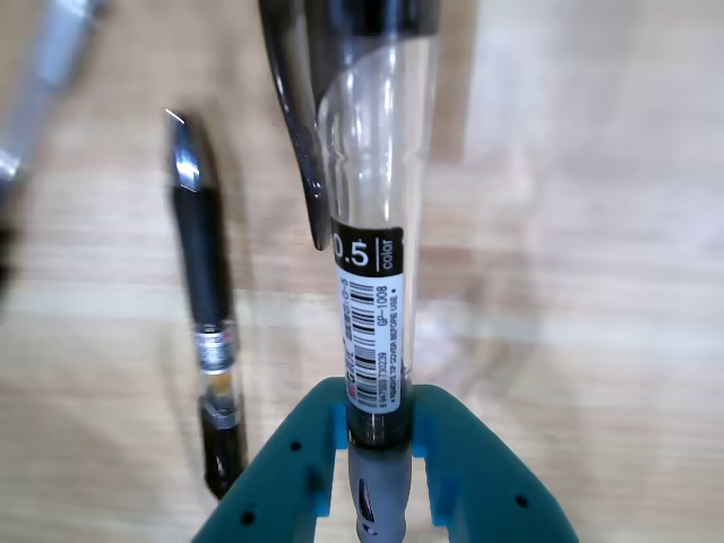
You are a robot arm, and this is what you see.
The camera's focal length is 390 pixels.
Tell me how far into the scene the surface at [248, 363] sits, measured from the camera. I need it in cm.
About 16.6 cm.

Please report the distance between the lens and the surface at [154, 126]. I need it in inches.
The camera is 5.1 in from the surface at [154, 126].

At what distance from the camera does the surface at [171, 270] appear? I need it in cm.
15.3 cm or so.

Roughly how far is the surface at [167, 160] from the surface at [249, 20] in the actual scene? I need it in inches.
I get 2.0 in.

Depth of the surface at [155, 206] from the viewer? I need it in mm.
I'd say 141 mm.

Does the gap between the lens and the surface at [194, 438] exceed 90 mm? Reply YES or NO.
YES.

